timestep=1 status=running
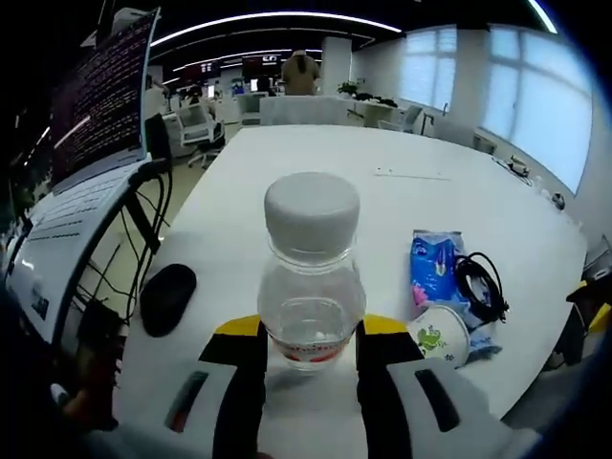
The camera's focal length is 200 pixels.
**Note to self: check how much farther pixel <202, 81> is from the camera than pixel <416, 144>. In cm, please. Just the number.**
156

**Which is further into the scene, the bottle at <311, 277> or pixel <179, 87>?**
pixel <179, 87>

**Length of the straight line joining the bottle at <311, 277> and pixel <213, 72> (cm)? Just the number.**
386

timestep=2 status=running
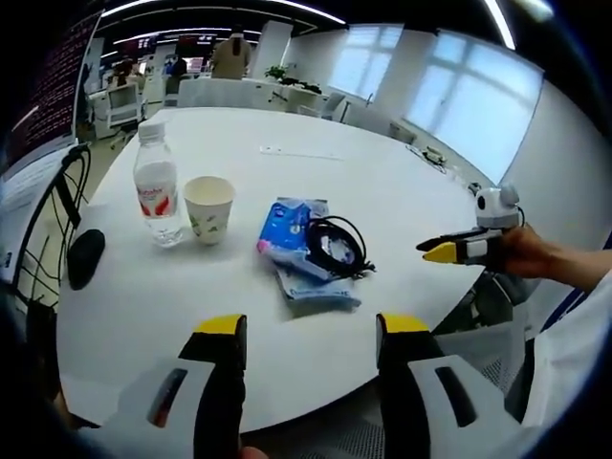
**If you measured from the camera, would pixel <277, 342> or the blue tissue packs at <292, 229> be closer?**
pixel <277, 342>

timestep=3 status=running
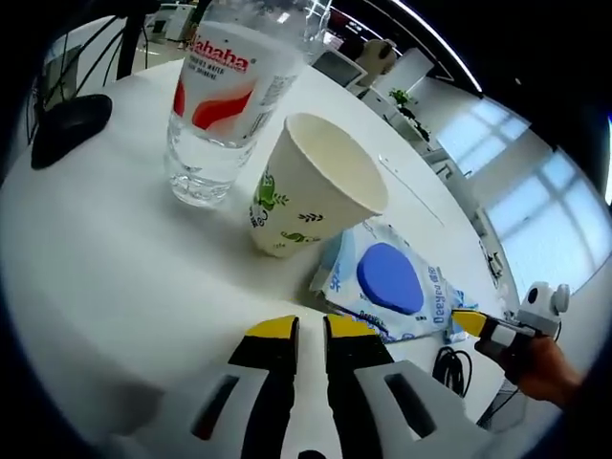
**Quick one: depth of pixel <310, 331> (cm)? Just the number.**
13

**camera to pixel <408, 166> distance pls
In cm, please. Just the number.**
57

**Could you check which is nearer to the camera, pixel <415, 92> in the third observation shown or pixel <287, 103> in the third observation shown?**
pixel <287, 103> in the third observation shown

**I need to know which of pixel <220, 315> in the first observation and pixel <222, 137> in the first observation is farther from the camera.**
pixel <222, 137> in the first observation

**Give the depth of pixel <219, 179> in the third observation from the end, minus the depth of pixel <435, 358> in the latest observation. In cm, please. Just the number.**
26

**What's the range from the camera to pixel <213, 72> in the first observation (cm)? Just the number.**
234

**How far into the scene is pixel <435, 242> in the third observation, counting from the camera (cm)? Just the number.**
37

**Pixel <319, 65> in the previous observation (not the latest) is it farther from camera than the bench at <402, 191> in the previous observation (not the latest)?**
yes

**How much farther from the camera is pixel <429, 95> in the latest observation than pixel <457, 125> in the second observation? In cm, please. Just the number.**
224

